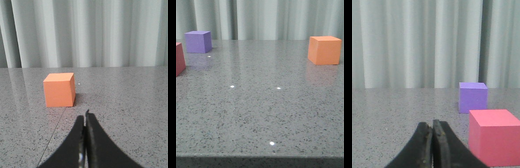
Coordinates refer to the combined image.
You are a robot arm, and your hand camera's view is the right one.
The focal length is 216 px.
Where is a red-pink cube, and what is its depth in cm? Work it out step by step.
Location: (496, 136)
Opposite edges: (496, 109), (496, 166)
Span in the image = 166 - 109 = 57 px
True span: about 8.3 cm
Distance = focal length * true span / span in the image = 216 * 8.3 / 57 = 31.5 cm
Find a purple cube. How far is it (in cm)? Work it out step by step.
Location: (472, 97)
Opposite edges: (459, 98), (487, 98)
Span in the image = 487 - 459 = 28 px
True span: about 6.2 cm
Distance = focal length * true span / span in the image = 216 * 6.2 / 28 = 47.8 cm
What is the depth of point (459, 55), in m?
0.719
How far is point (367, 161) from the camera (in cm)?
31.2
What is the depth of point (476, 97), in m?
0.480
